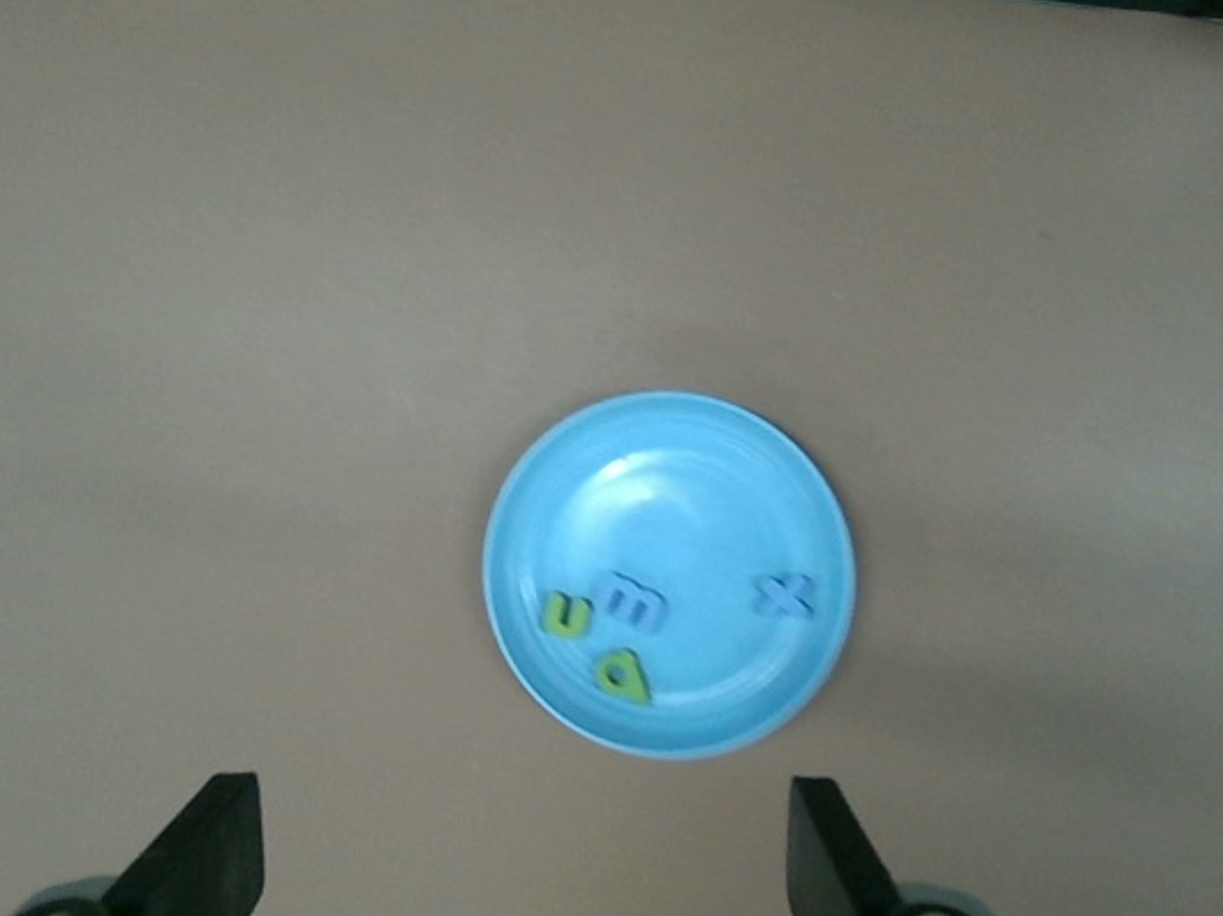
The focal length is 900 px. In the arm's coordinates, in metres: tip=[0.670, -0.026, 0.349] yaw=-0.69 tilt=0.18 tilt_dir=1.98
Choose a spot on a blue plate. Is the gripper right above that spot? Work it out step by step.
Blue plate: at (669, 572)
Spot straight below the gripper: (663, 592)
Offset right in the picture ≈ 0.003 m
Offset up in the picture ≈ 0.012 m
Picture right, in the arm's axes = (cos(yaw), sin(yaw)) = (cos(-0.69), sin(-0.69)) = (0.771, -0.637)
Picture up, in the arm's axes = (-sin(yaw), cos(yaw)) = (0.637, 0.771)
Move = offset right × picture right + offset up × picture up = 0.003 × (0.771, -0.637) + 0.012 × (0.637, 0.771) = (0.010, 0.007) m
Target = tip + move = (0.670, -0.026) + (0.010, 0.007) = (0.680, -0.019) m
Distance to move = √(0.010² + 0.007²) = 0.012 m
Lined up (within 0.02 m)? 0.012 < 0.02, so yes
